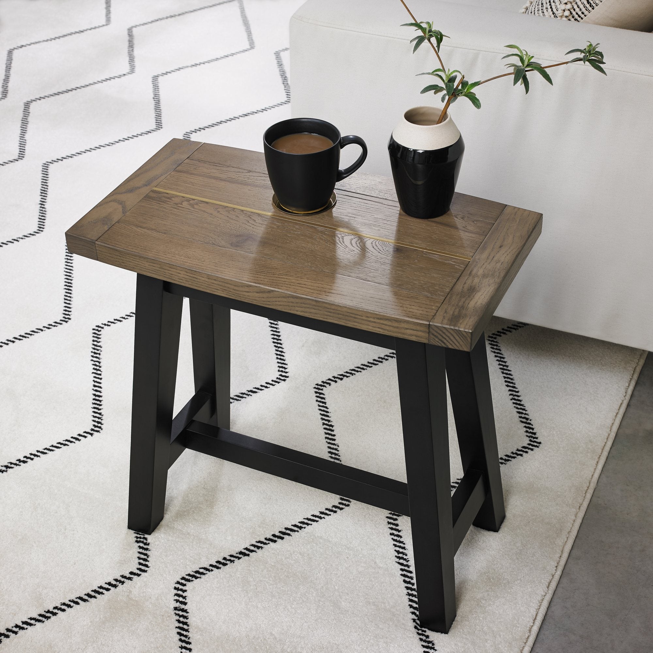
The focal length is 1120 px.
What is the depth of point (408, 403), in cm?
131.7
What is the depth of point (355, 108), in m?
1.752
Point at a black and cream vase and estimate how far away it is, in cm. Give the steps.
Pixel: (425, 161)
Edge pixels: (425, 106), (425, 217)
Apparent span = 217 − 106 = 111 px
Real span ≈ 13.3 cm
Depth = focal length × real span ÷ apparent span = 1120 × 13.3 ÷ 111 = 134.2 cm
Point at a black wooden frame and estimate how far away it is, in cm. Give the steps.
Pixel: (315, 470)
Edge pixels: (135, 368), (501, 493)
Apparent span = √((501 − 135)² + (493 − 368)²) = 387 px
Real span ≈ 51.0 cm
Depth = focal length × real span ÷ apparent span = 1120 × 51.0 ÷ 387 = 147.6 cm
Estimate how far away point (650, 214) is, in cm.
164.9
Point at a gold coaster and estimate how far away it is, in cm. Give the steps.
Pixel: (305, 213)
Edge pixels: (275, 207), (335, 205)
Apparent span = √((335 − 275)² + (207 − 205)²) = 60 px
Real span ≈ 7.6 cm
Depth = focal length × real span ÷ apparent span = 1120 × 7.6 ÷ 60 = 141.9 cm
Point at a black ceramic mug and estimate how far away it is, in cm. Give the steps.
Pixel: (310, 167)
Edge pixels: (281, 205), (332, 124)
Apparent span = √((332 − 281)² + (205 − 124)²) = 96 px
Real span ≈ 11.7 cm
Depth = focal length × real span ÷ apparent span = 1120 × 11.7 ÷ 96 = 136.5 cm
